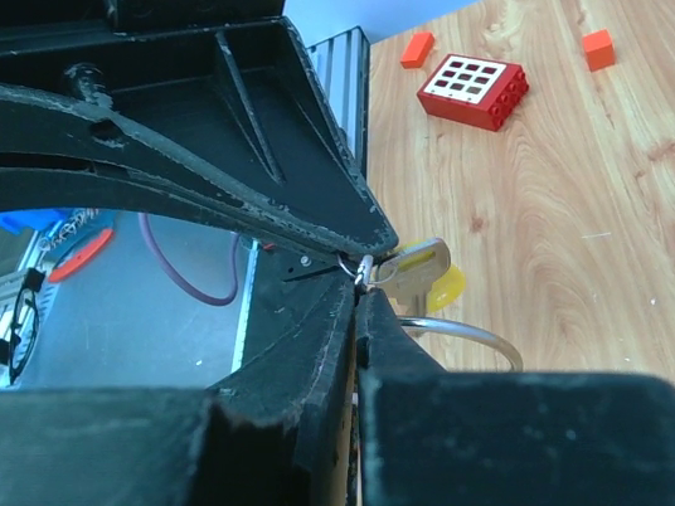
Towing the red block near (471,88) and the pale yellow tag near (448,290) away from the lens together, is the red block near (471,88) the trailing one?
no

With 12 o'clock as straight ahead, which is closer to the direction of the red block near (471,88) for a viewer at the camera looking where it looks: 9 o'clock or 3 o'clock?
3 o'clock

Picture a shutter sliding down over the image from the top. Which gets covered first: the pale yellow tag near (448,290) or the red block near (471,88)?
the red block

